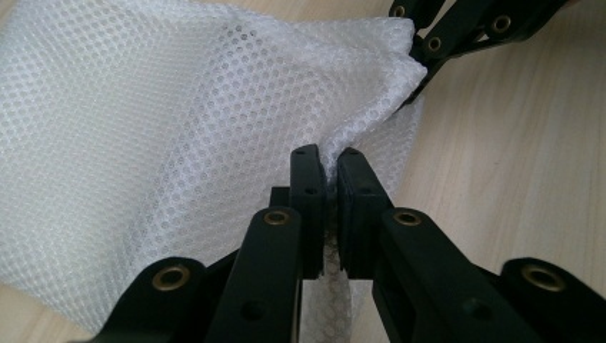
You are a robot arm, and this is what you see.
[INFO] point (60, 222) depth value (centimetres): 13.7
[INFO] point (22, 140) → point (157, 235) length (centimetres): 10.0
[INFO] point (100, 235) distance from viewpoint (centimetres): 13.0
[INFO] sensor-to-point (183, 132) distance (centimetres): 13.3
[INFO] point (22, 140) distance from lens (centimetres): 15.5
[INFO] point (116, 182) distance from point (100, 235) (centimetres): 2.4
